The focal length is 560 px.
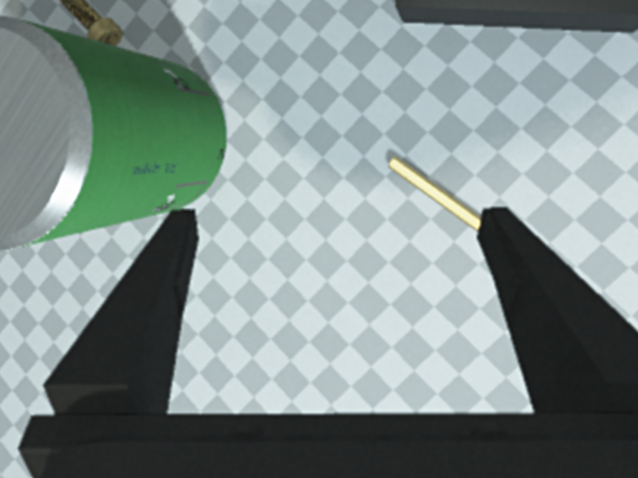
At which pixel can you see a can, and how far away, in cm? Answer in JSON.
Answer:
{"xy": [53, 133], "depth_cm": 15.7}

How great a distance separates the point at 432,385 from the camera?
0.843ft

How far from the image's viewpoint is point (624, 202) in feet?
0.739

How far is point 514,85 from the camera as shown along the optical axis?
22.6 centimetres

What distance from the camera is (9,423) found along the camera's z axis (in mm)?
318

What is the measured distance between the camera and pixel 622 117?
0.219 m
